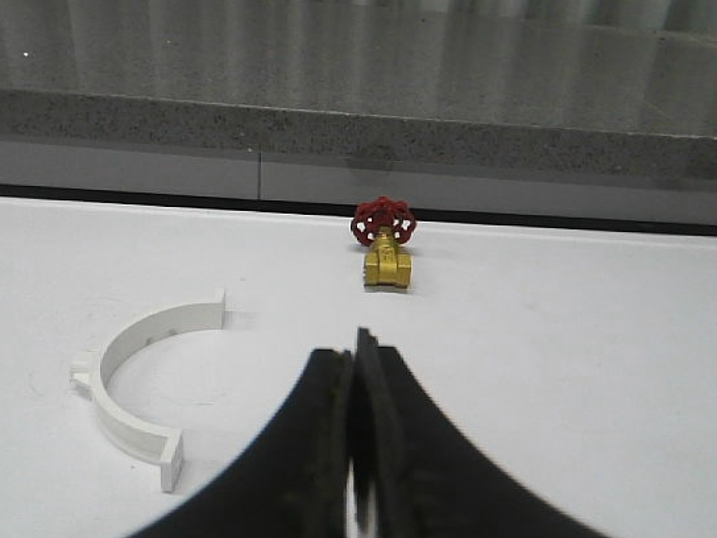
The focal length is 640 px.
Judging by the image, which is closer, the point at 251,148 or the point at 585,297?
the point at 585,297

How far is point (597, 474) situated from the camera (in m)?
0.34

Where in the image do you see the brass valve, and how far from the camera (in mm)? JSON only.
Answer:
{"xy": [385, 244], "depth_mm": 491}

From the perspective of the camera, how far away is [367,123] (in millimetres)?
531

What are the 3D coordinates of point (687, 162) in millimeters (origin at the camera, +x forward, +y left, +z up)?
(558, -282, 91)

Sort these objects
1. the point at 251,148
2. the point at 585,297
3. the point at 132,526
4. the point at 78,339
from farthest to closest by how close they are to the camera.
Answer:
the point at 251,148 → the point at 585,297 → the point at 78,339 → the point at 132,526

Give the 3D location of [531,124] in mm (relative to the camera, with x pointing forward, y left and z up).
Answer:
(534, -144, 120)

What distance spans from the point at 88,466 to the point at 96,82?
0.35m

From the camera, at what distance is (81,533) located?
0.946 ft

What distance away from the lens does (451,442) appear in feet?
0.28

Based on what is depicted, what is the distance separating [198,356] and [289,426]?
322 millimetres

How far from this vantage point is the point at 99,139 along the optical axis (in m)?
0.53

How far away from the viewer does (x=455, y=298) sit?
0.48 metres

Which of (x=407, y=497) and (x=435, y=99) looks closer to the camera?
(x=407, y=497)

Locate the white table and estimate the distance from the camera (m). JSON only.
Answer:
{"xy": [614, 389], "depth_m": 0.401}

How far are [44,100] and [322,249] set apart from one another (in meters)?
0.25

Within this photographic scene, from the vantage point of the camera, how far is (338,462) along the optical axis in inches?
3.20

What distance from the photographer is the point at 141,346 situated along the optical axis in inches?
15.85

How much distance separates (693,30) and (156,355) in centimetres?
100.5
